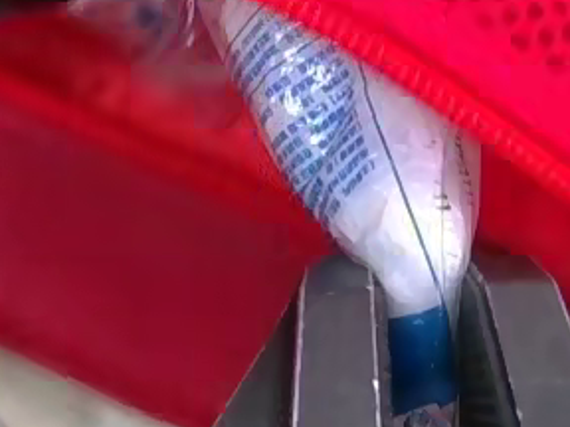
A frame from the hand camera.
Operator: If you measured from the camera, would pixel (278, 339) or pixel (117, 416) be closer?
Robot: Pixel (278, 339).
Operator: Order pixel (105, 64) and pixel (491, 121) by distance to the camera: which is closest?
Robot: Pixel (491, 121).
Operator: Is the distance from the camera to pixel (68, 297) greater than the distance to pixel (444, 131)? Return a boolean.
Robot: True
